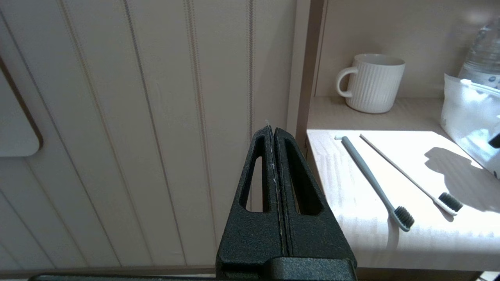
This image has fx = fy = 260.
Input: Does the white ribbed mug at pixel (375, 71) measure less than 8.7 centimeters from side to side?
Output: No.
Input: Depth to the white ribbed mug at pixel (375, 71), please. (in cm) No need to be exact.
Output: 48 centimeters.
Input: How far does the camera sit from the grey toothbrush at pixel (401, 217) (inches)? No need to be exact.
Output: 12 inches.
